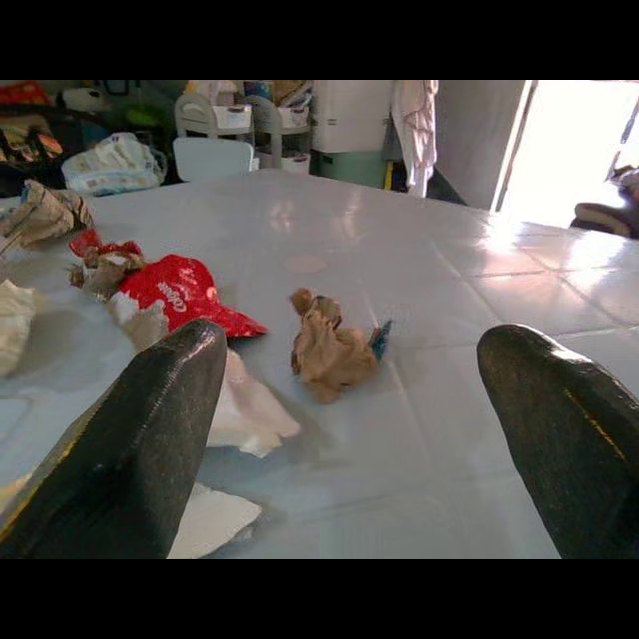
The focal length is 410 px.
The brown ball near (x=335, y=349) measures 1.7in across.
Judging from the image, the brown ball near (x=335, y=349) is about 2.6in long.
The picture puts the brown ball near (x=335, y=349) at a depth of 9.9in.
